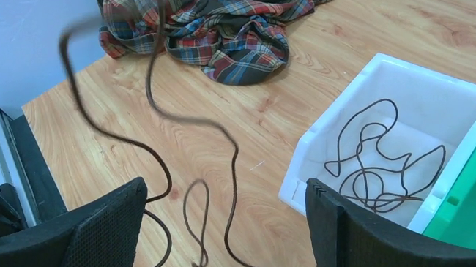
The white bin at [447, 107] sits 270 mm from the gripper's fingertips.
